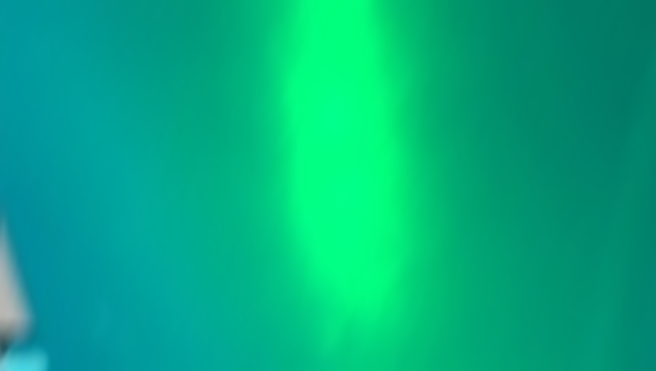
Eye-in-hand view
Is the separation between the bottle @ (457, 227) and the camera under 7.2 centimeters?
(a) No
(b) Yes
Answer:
b
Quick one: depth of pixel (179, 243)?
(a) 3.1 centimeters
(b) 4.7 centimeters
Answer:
b
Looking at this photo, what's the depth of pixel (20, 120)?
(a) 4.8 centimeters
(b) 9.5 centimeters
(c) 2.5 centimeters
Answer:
a
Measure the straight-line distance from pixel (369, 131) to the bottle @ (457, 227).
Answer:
0.7 centimeters
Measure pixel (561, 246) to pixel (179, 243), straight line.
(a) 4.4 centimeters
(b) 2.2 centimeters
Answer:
b
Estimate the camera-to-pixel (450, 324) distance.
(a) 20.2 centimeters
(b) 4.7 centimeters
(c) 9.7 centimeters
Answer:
b
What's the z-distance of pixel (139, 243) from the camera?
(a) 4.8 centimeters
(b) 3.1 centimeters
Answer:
a
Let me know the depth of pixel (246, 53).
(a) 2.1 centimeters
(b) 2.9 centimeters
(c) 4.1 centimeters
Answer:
c
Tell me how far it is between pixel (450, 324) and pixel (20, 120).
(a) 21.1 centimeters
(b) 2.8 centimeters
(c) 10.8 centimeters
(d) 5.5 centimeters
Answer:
b
